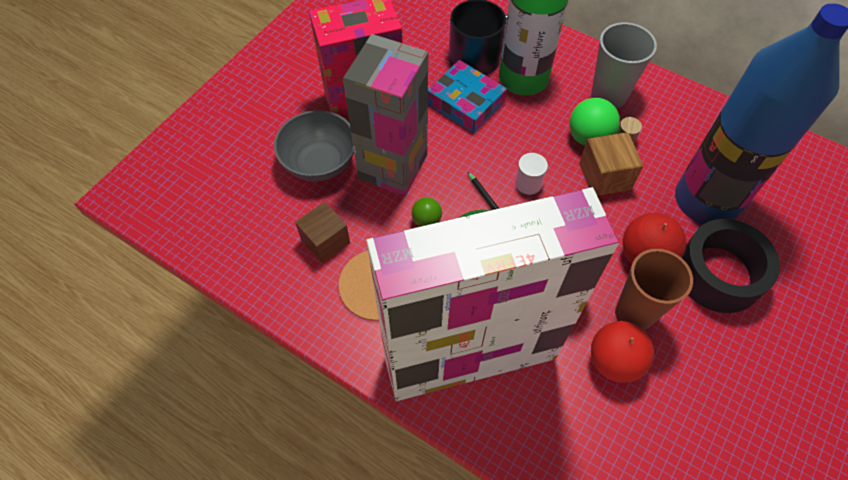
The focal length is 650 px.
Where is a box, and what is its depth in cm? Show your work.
Location: (466, 96)
Edge pixels: (439, 78), (493, 112)
Apparent size = sqrt((493 - 439)^2 + (112 - 78)^2) = 64 px
Real size: about 9.3 cm
Distance from the camera = focal length * real size / apparent size = 650 * 9.3 / 64 = 94.5 cm
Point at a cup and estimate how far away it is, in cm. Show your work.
Location: (619, 72)
Edge pixels: (598, 51), (640, 75)
Apparent size = sqrt((640 - 598)^2 + (75 - 51)^2) = 48 px
Real size: about 6.6 cm
Distance from the camera = focal length * real size / apparent size = 650 * 6.6 / 48 = 89.4 cm
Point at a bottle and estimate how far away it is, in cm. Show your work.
Location: (764, 118)
Edge pixels: (736, 87), (800, 139)
Apparent size = sqrt((800 - 736)^2 + (139 - 87)^2) = 82 px
Real size: about 8.6 cm
Distance from the camera = focal length * real size / apparent size = 650 * 8.6 / 82 = 68.2 cm
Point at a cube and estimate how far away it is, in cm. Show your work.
Location: (323, 232)
Edge pixels: (309, 212), (337, 251)
Apparent size = sqrt((337 - 309)^2 + (251 - 212)^2) = 48 px
Real size: about 6.0 cm
Distance from the camera = focal length * real size / apparent size = 650 * 6.0 / 48 = 81.2 cm
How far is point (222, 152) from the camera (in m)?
0.91
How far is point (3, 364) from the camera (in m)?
1.47
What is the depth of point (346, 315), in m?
0.79
